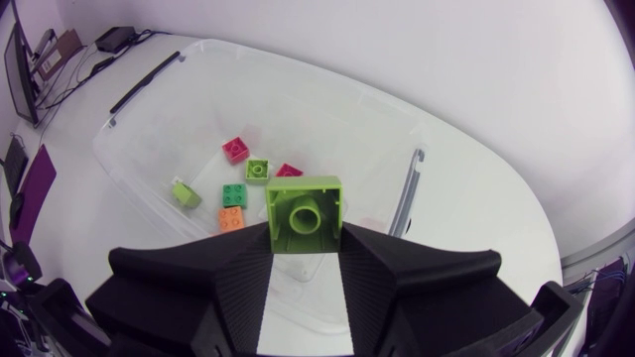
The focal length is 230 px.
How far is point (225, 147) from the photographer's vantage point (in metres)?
0.333

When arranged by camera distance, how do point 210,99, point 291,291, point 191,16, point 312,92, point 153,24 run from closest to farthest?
point 291,291 → point 210,99 → point 312,92 → point 191,16 → point 153,24

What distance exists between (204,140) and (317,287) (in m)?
0.289

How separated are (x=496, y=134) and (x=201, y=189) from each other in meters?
0.626

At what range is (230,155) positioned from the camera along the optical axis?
1.089 feet

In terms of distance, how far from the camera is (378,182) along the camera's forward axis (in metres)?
0.349

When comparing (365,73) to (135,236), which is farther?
(365,73)

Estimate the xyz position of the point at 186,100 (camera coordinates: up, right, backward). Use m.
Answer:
(0.085, -0.156, -0.249)

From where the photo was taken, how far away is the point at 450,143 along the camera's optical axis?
409 mm

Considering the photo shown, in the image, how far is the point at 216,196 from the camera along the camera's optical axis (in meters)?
0.315

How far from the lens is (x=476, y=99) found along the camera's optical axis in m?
0.368

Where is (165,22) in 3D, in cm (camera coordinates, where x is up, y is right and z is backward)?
(49.2, -48.7, -53.2)

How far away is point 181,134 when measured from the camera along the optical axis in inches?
10.59

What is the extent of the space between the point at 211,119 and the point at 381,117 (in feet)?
1.020

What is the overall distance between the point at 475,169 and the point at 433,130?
12.8 cm

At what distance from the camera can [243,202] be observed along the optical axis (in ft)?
0.964

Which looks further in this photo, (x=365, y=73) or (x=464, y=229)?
(x=365, y=73)

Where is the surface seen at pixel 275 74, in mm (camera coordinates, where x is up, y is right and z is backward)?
(201, -72, -460)

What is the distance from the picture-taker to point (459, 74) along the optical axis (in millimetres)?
350

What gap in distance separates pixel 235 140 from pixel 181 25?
21.26 inches

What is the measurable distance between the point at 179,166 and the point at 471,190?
538mm

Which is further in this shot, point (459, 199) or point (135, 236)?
point (459, 199)

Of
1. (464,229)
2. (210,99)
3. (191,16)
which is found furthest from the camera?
(191,16)
